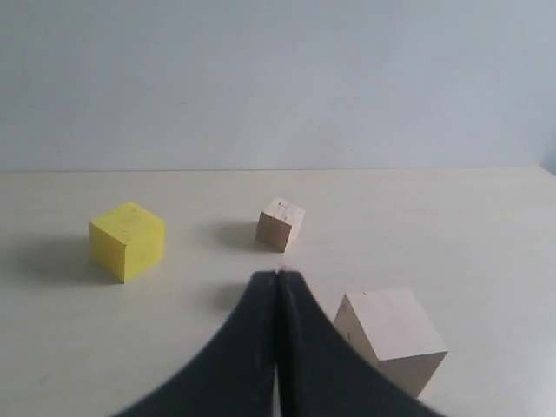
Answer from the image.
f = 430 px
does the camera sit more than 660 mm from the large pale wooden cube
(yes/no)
no
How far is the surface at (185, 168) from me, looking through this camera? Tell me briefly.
Roughly 723 mm.
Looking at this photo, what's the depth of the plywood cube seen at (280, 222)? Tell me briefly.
Approximately 582 mm.
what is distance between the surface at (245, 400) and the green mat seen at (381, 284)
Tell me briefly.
This image doesn't seem to have a green mat in it.
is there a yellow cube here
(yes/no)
yes
